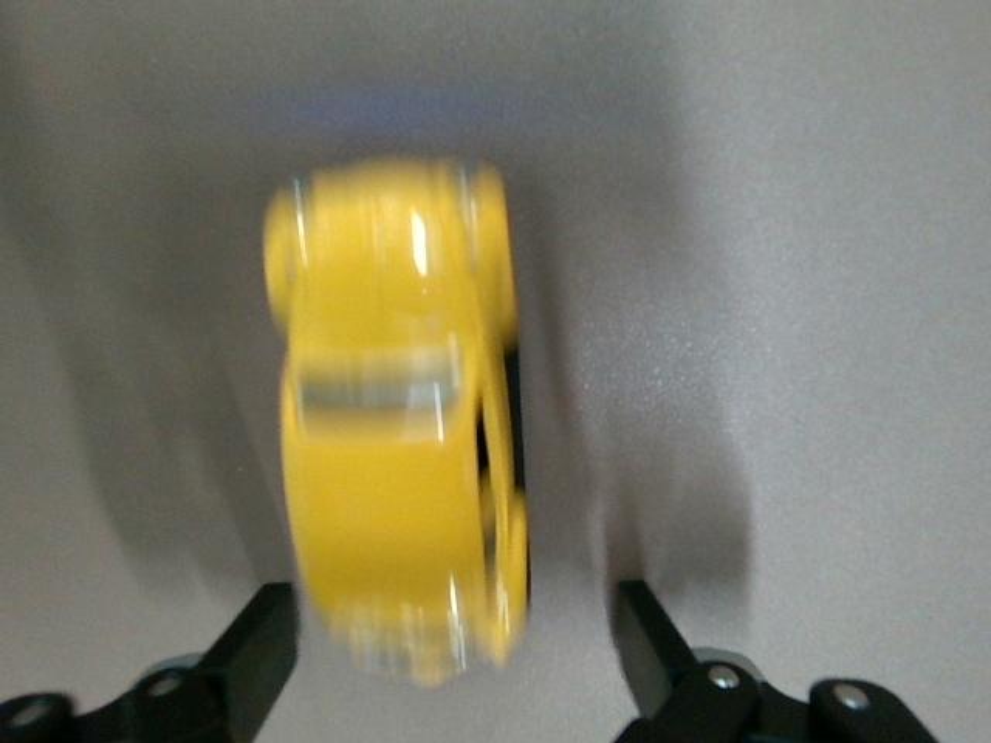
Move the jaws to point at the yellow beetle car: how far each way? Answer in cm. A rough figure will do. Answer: Left 1 centimeter, then up 6 centimeters.
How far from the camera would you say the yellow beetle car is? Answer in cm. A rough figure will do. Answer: 10 centimeters.
